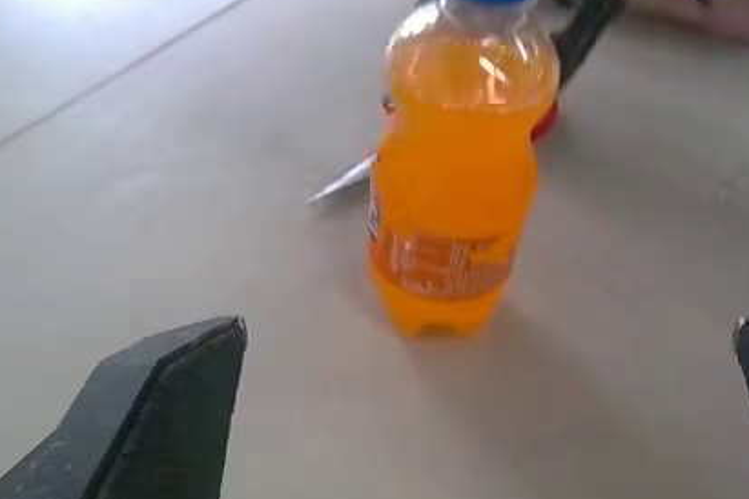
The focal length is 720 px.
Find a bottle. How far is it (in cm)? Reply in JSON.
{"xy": [471, 62], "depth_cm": 21.5}
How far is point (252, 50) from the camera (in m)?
0.42
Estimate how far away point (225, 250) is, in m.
0.32
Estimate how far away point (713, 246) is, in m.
0.34
